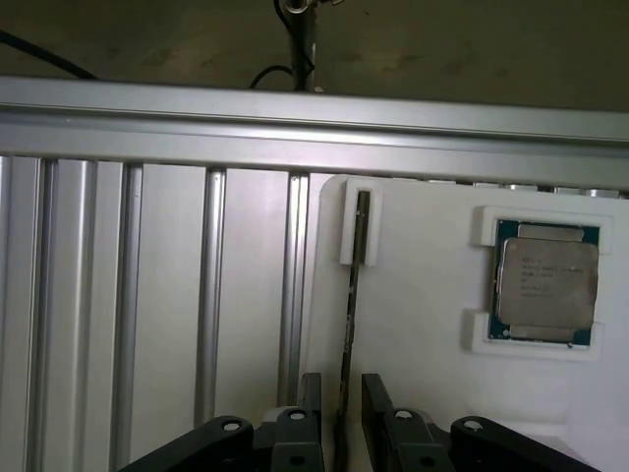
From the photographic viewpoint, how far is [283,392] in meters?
0.186

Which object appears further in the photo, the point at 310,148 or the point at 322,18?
the point at 322,18

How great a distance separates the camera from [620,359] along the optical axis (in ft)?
0.583

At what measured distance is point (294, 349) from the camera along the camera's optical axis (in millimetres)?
187

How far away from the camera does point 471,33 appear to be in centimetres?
105.8

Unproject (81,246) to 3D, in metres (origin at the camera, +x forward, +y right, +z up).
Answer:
(0.183, -0.111, -0.003)

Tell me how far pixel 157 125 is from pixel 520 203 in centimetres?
17.5

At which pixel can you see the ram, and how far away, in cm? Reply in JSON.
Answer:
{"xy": [349, 325], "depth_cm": 17.0}

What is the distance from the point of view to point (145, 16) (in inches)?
41.43

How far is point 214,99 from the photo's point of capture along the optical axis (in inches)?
7.24

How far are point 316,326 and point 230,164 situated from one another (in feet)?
0.284

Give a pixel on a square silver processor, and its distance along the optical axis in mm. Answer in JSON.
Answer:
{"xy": [545, 293], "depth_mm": 164}

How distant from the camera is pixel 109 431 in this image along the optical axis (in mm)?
182

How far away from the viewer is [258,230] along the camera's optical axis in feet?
0.608

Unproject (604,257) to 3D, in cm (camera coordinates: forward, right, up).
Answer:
(17.8, 13.5, -0.8)

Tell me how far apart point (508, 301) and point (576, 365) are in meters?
0.051

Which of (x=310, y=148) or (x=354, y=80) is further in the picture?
(x=354, y=80)

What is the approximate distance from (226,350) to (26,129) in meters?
0.142
